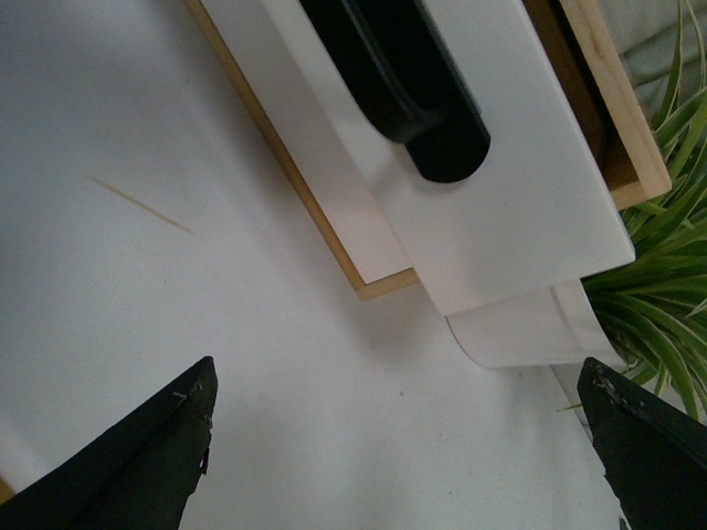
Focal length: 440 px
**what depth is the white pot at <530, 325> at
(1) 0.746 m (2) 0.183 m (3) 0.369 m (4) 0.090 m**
(3) 0.369 m

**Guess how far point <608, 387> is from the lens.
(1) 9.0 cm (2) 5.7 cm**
(1) 9.0 cm

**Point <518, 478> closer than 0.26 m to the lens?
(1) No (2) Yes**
(1) No

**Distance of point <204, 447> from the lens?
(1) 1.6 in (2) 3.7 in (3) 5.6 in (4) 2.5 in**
(2) 3.7 in

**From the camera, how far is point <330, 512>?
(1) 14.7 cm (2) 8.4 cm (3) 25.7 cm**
(3) 25.7 cm

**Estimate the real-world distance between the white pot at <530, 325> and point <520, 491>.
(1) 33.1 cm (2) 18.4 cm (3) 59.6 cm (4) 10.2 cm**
(2) 18.4 cm

